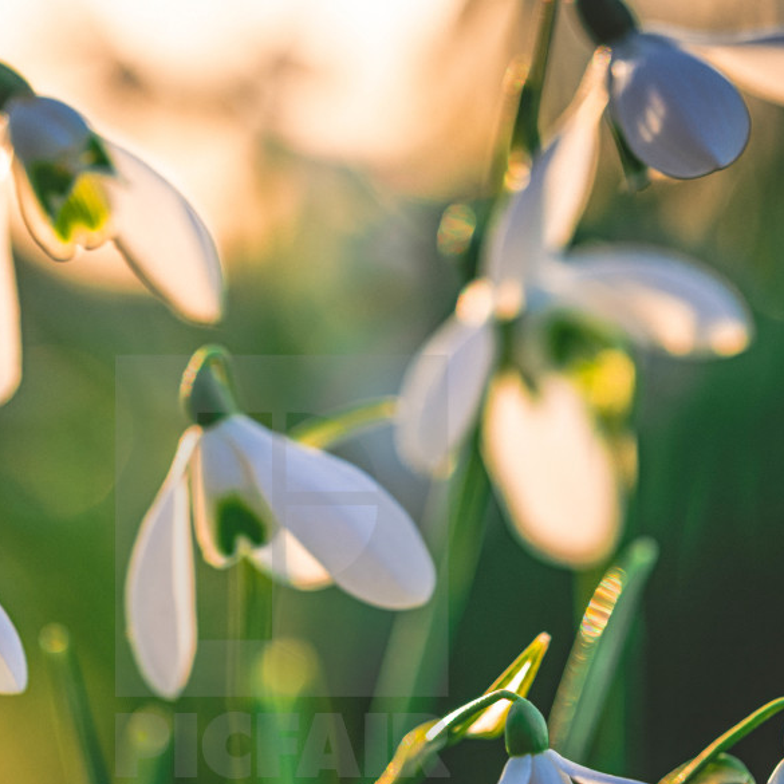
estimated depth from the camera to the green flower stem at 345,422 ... 11.3 cm
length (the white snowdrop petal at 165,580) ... 2.0 cm
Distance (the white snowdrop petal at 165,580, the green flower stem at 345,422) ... 2.6 cm
